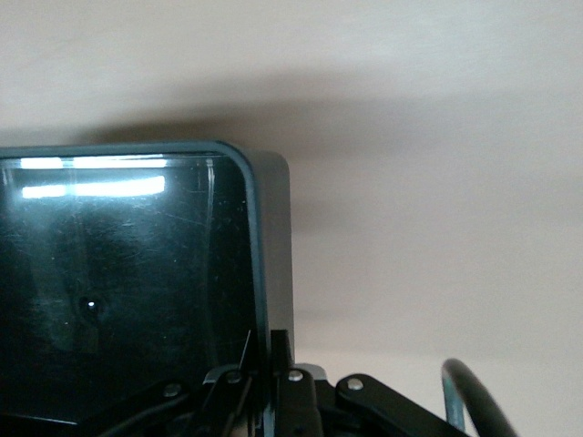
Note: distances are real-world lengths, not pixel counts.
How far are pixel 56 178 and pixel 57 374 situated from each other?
15.0cm

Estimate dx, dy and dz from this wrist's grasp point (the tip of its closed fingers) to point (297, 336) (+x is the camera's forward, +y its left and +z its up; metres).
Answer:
(0.218, -0.015, -0.067)

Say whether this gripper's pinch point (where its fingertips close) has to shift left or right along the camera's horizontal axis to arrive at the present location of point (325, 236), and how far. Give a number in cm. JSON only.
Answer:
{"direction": "right", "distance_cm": 4.1}

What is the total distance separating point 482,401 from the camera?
0.148 m

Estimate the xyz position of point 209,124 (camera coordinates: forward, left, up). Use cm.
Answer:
(31.0, 7.5, 8.4)

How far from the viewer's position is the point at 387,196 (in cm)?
30.9

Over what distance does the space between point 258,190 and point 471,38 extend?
0.230m

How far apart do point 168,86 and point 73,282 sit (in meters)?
0.176

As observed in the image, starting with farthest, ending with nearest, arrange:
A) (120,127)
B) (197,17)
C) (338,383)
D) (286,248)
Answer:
(120,127), (197,17), (286,248), (338,383)

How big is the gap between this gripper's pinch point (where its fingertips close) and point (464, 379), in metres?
0.097

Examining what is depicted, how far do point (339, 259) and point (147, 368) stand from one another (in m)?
0.186

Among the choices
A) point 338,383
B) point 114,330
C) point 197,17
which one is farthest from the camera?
point 197,17

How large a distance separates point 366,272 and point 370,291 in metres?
0.022

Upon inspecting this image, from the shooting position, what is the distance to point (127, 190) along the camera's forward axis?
221mm

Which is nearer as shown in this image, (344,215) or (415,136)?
(415,136)

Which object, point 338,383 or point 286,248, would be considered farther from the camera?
point 286,248

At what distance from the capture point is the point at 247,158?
0.122m

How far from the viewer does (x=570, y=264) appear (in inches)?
12.10

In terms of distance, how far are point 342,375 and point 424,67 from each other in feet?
1.048

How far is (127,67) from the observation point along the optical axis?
301 millimetres

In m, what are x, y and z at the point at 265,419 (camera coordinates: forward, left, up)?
(0.134, 0.011, -0.076)

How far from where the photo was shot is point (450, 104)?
274mm

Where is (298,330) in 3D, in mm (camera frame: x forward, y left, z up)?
(379, -5, -119)

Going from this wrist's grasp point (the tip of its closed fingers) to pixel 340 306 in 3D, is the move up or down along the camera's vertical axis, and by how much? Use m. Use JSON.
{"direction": "down", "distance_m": 0.028}

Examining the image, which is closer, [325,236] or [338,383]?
[338,383]

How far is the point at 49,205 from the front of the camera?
0.233m

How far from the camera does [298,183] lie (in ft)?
1.041
